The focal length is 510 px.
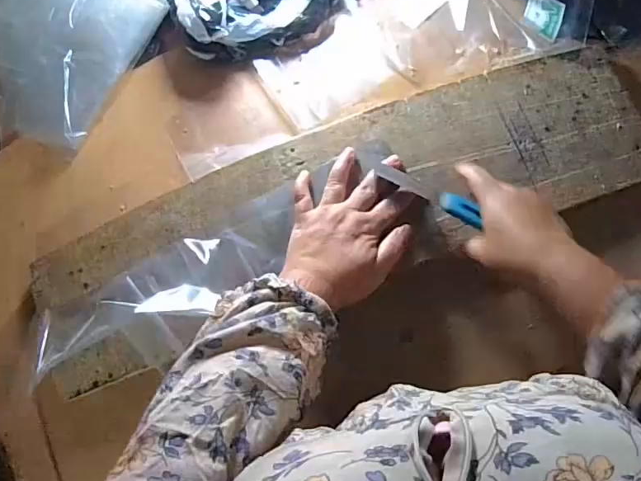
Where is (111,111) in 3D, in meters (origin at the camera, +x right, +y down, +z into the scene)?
(-0.253, -0.161, 0.568)

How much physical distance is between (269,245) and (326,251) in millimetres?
67

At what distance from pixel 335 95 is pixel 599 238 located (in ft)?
1.058

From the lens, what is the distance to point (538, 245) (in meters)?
0.366

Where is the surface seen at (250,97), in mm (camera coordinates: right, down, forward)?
(-79, -163, 557)

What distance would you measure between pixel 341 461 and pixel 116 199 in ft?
1.390

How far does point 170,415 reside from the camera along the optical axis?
0.976 ft

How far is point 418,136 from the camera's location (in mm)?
486

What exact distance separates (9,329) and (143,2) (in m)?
0.431

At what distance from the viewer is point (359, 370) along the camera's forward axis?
503mm

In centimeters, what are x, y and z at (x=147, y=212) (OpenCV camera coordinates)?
(-18.0, -3.2, 51.1)

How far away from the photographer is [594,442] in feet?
0.657

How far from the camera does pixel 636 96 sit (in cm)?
50.1

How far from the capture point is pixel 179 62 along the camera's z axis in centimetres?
56.8

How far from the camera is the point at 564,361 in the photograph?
43.9 cm

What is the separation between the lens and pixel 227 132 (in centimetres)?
55.0

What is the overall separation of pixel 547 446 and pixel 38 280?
0.533m
